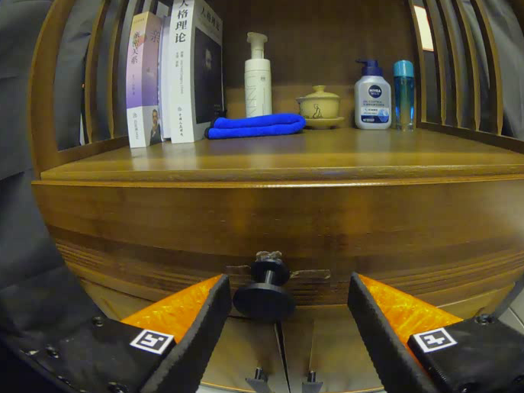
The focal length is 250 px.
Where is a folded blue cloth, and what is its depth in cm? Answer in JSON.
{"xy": [257, 125], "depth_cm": 33.9}
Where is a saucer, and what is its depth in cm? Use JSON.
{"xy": [326, 124], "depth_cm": 40.3}
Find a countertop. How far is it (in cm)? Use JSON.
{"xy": [333, 160], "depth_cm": 18.1}
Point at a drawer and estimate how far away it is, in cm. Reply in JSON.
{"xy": [295, 232], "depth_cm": 16.2}
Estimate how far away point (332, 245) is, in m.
0.164
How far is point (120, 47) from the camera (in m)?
0.277
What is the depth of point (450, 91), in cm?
34.6
